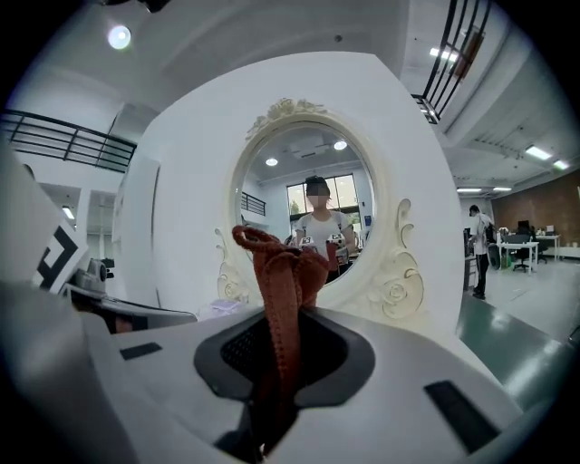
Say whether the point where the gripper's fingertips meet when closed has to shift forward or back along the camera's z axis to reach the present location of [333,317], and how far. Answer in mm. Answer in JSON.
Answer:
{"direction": "back", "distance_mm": 29}

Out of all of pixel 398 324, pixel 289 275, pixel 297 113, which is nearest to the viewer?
pixel 289 275

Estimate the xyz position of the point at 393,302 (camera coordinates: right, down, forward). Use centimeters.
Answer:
(25.4, 16.5, 26.8)

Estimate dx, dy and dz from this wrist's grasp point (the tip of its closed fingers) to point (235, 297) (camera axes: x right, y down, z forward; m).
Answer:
(-0.180, 0.161, 0.318)

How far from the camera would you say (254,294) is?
415 mm

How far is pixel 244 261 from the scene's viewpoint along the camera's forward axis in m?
0.428

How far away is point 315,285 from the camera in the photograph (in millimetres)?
105

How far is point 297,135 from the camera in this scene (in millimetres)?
419

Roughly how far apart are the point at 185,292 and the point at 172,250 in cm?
25.3

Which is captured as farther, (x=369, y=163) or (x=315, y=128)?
(x=315, y=128)

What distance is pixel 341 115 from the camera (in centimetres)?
32.1

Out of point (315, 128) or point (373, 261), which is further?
point (315, 128)

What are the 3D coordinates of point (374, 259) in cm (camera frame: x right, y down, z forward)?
(20.1, 5.9, 29.3)

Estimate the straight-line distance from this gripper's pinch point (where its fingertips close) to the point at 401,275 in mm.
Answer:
322

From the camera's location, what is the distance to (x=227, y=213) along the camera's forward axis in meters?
0.449

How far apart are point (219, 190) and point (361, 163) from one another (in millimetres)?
490

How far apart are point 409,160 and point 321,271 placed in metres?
0.422

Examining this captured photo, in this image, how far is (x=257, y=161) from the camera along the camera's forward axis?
47.3 centimetres

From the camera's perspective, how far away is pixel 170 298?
0.676 meters

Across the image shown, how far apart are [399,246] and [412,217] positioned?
8.3 cm

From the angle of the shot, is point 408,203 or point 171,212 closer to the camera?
point 408,203

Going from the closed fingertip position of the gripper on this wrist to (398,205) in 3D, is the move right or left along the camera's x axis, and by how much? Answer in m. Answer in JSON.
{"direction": "right", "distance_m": 0.267}

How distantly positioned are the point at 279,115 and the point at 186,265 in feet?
2.503

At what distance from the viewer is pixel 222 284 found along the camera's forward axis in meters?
0.458

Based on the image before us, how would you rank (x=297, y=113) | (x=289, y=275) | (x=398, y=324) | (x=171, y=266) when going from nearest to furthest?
(x=289, y=275) → (x=398, y=324) → (x=297, y=113) → (x=171, y=266)

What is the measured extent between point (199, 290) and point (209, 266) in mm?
153

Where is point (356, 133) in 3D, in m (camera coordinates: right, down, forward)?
(0.184, -0.281, 0.306)
